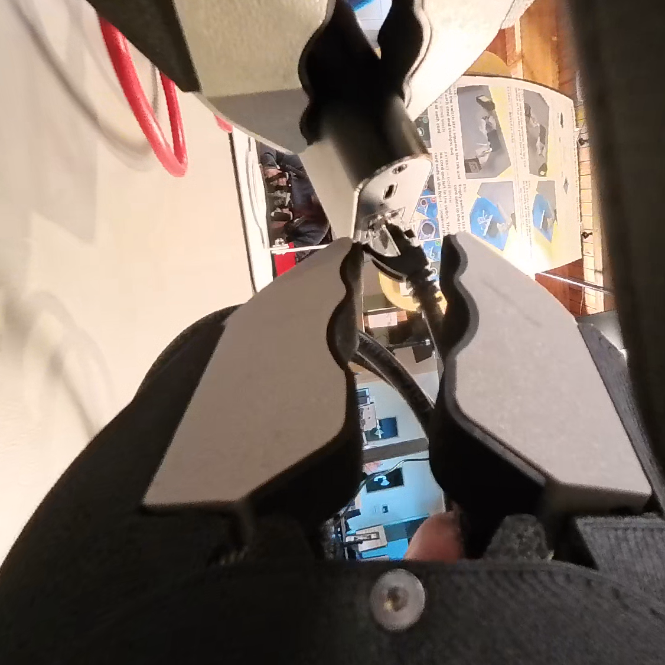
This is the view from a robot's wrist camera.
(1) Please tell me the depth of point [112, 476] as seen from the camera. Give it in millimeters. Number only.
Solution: 75
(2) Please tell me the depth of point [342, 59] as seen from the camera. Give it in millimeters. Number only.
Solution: 114
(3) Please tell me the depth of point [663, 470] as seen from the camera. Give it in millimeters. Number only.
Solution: 41
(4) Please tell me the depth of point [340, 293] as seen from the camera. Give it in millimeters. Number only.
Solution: 103
